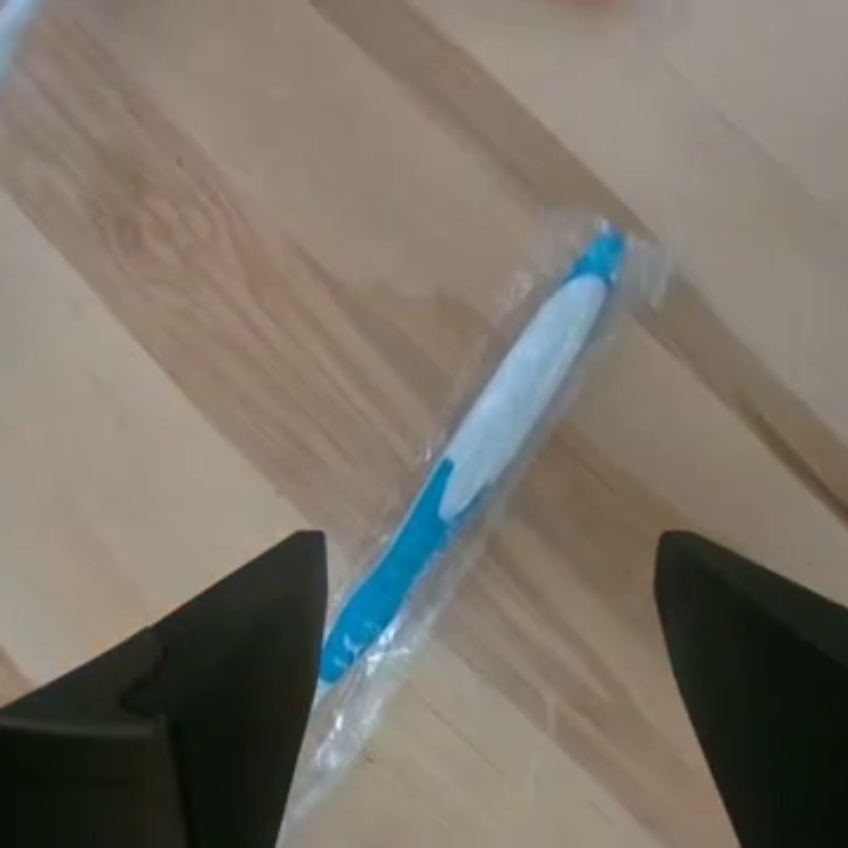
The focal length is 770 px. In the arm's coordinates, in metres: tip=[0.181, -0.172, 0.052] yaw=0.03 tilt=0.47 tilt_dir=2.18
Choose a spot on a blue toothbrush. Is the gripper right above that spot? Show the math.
Blue toothbrush: pixel (488, 460)
Where the gripper would land: (559, 527)
Error right in the image ≈ -0.015 m
Error up in the image ≈ 0.014 m
Image right, in the arm's axes = (cos(yaw), sin(yaw)) = (cos(0.03), sin(0.03)) = (1.000, 0.030)
Image up, in the arm's axes = (-sin(yaw), cos(yaw)) = (-0.030, 1.000)
Move = error right * image right + error up * image up = -0.015 * (1.000, 0.030) + 0.014 * (-0.030, 1.000) = (-0.015, 0.014) m
Goal = tip + move = (0.181, -0.172) + (-0.015, 0.014) = (0.166, -0.158) m
Length of the move = sqrt((-0.015)^2 + 0.014^2) = 0.021 m
Lined up (within 0.02 m)? 0.021 >= 0.02, so no
